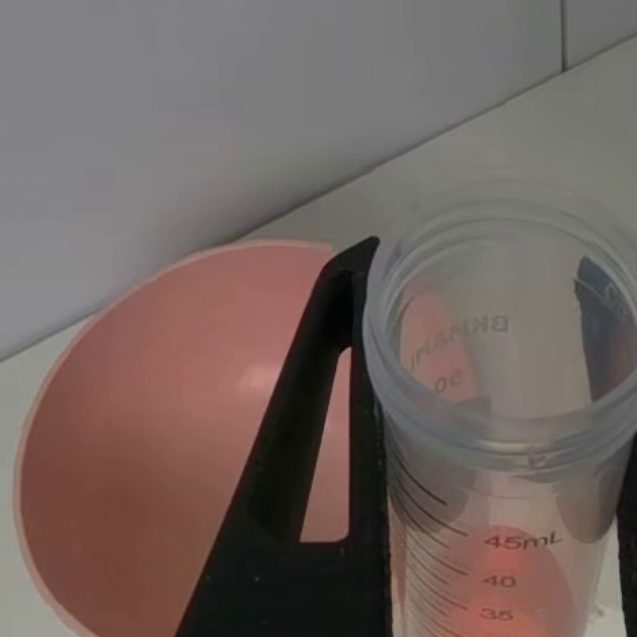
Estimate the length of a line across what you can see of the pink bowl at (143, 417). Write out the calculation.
True size ≈ 13.4 cm
Edge pixels: (63, 618), (214, 249)
Apparent size = sqrt((214 - 63)^2 + (618 - 249)^2) = 399 px
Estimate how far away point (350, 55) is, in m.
0.375
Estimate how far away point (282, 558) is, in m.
0.076
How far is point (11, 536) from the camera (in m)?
0.364
